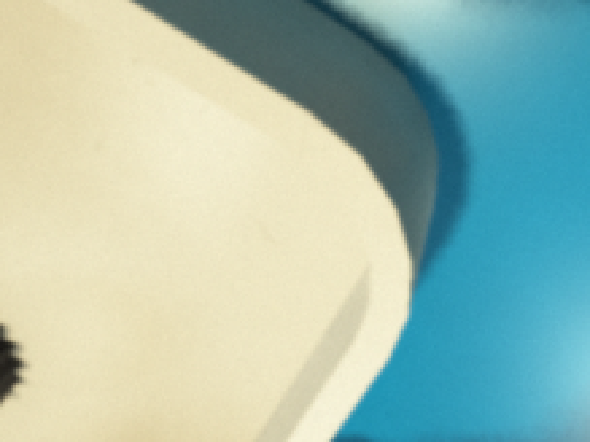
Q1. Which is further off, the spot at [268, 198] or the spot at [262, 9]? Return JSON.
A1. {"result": "spot at [268, 198]"}

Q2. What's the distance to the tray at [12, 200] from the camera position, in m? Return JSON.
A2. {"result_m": 0.152}

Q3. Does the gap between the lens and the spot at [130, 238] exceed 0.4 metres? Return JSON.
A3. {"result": false}

